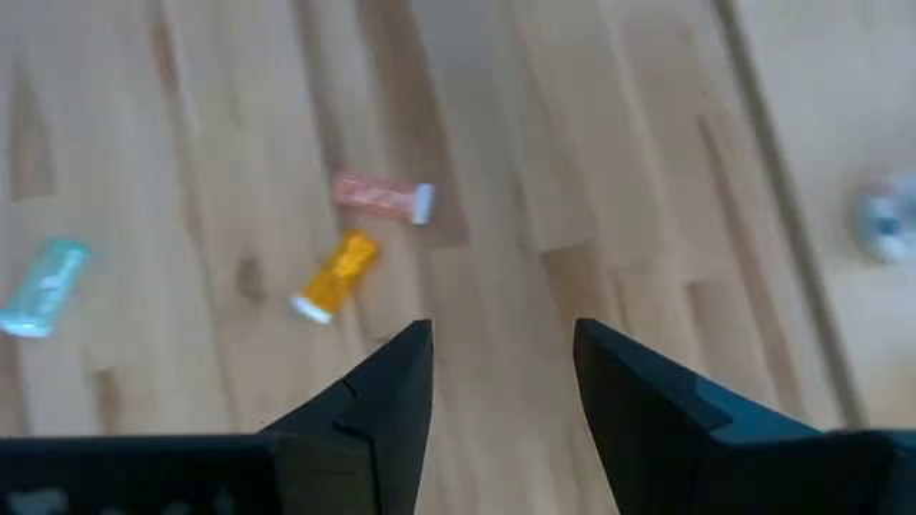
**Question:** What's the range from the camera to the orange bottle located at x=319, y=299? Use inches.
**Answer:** 11.5 inches

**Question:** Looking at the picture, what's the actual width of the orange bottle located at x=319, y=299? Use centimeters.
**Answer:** 2.3 centimeters

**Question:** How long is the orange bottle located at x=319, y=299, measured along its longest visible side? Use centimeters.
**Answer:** 6.3 centimeters

